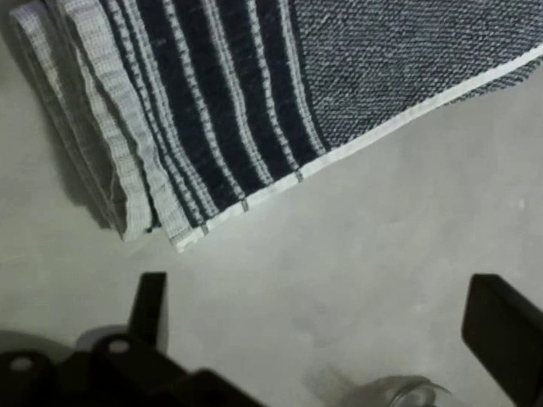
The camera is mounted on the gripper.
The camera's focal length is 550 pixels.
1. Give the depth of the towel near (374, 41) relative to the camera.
Around 32.3 centimeters.
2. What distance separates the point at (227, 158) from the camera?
Roughly 29.9 centimeters from the viewpoint.
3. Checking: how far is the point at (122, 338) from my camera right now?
Looks like 11.4 centimeters.
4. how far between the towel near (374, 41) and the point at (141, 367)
roughly 26.4 centimeters
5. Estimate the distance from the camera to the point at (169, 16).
Maybe 25.7 centimeters.
